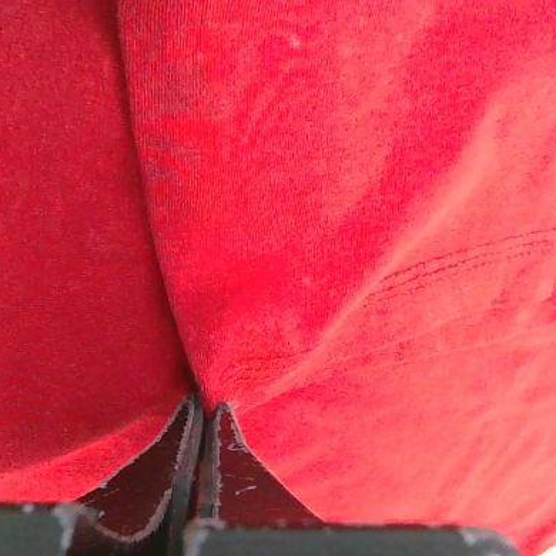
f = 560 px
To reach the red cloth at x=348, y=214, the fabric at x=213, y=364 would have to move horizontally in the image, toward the right.
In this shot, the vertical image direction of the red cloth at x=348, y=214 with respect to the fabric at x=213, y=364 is up.
